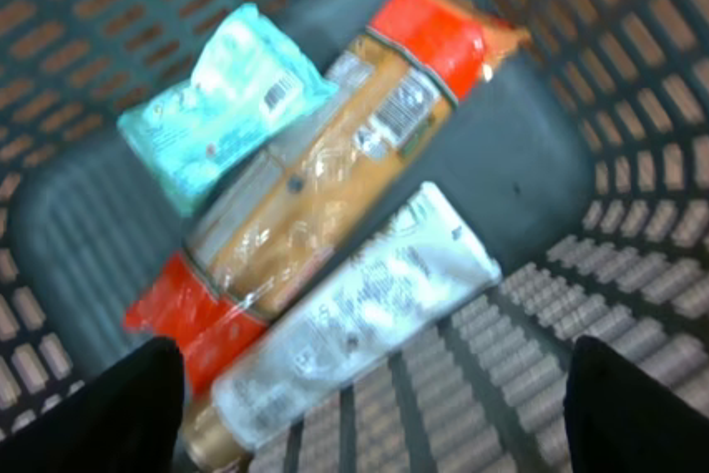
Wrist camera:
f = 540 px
Q: If tape were laid horizontally from the left edge of the picture, which would it reach using less tape, the orange-ended long packet near [434, 47] or the teal packet near [256, 85]?
A: the teal packet
Q: From the wrist camera's view, if the gripper slides right, is it moving toward or away from the teal packet near [256, 85]?
A: away from
Q: Nudging the orange-ended long packet near [434, 47] sideways with fingers on its left side in the camera's view: toward the gripper or away from the gripper?
A: away from the gripper
